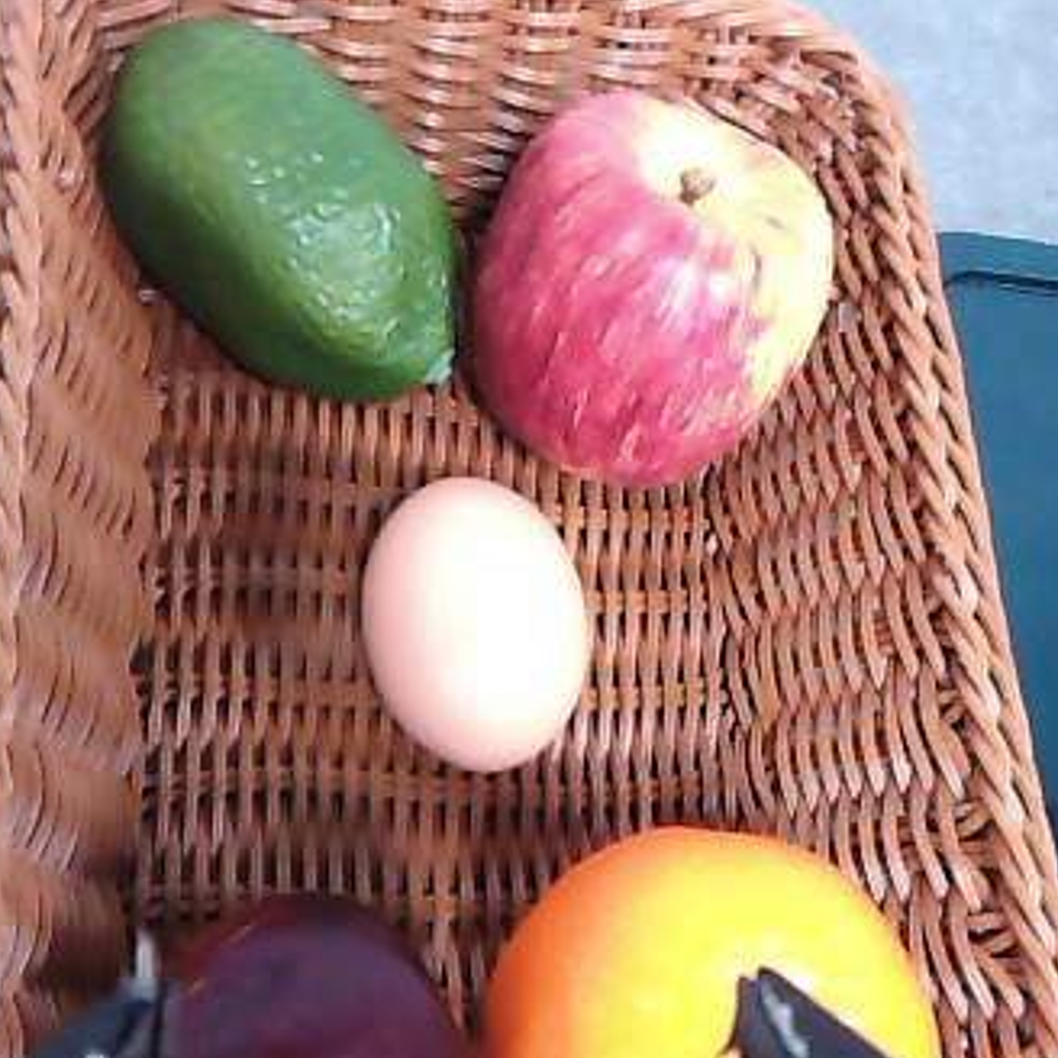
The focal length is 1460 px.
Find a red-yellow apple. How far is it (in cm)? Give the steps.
Position in the image: (659, 246)
Edges: (558, 462), (727, 124)
Size in pixels = √((727 − 558)² + (462 − 124)²) = 378 px
Real size ≈ 7.6 cm
Depth = focal length × real size / size in pixels = 1460 × 7.6 / 378 = 29.4 cm
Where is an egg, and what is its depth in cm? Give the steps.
Position in the image: (472, 595)
Edges: (475, 479), (475, 769)
Size in pixels = 769 − 479 = 290 px
Real size ≈ 5.8 cm
Depth = focal length × real size / size in pixels = 1460 × 5.8 / 290 = 29.2 cm
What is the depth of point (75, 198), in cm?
28.5
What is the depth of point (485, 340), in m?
0.30
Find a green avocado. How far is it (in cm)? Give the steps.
Position in the image: (272, 201)
Edges: (127, 65), (446, 371)
Size in pixels = √((446 − 127)² + (371 − 65)²) = 442 px
Real size ≈ 8.5 cm
Depth = focal length × real size / size in pixels = 1460 × 8.5 / 442 = 28.1 cm
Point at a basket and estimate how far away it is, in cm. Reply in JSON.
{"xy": [162, 746], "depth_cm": 28.8}
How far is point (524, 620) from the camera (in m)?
0.28
